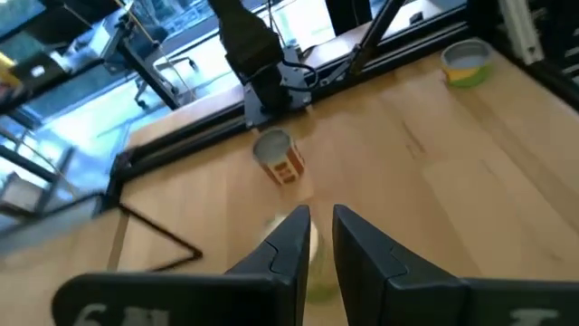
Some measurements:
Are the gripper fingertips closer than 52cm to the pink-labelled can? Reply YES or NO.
YES
